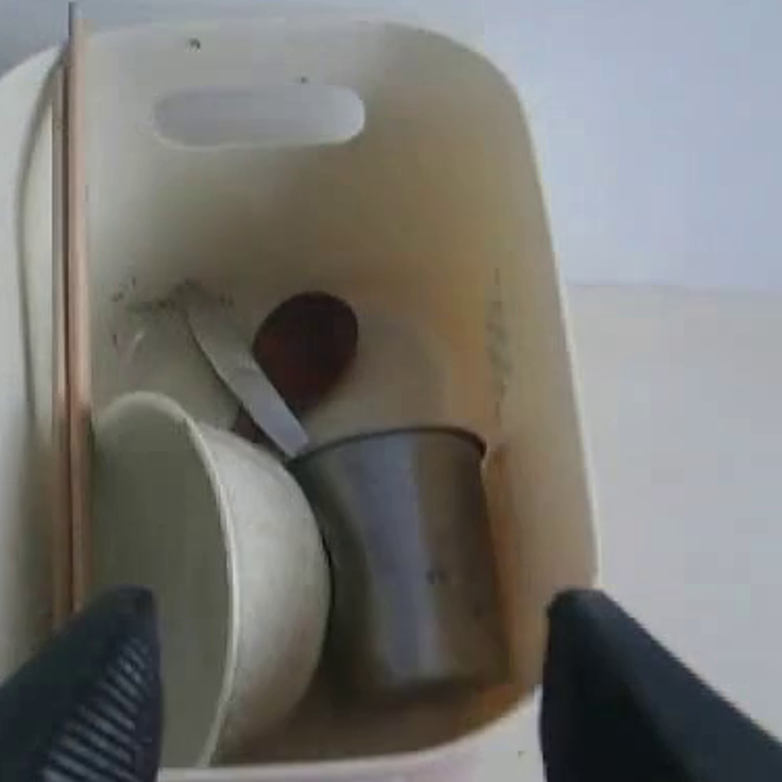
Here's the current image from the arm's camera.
**Question:** narrower than 2 cm, the steel cup seen at (410, 552)? Answer yes or no.
**Answer:** No

**Question:** Distance from camera: which is greater, the steel cup seen at (410, 552) or the metal knife seen at (242, 387)?
**Answer:** metal knife

**Question:** how far between the steel cup seen at (410, 552) and the dark wooden spoon seen at (306, 346)
Report lengths in cm. Number only.
**Answer:** 12.0

**Question:** Work out how far the dark wooden spoon seen at (306, 346) is from the camera's viewpoint. Report lengths in cm. Number only.
**Answer:** 41.2

**Question:** If you measured the steel cup seen at (410, 552) with a tape, what would you get along its longest side? Report lengths in cm. Number only.
**Answer:** 8.3

